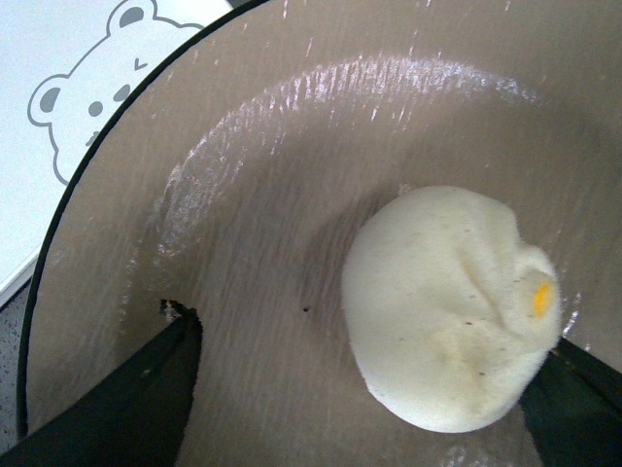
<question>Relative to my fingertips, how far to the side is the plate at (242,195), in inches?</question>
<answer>1.4 in left</answer>
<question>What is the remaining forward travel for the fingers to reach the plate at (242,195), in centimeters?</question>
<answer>5.9 cm</answer>
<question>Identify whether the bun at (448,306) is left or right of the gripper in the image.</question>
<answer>right</answer>
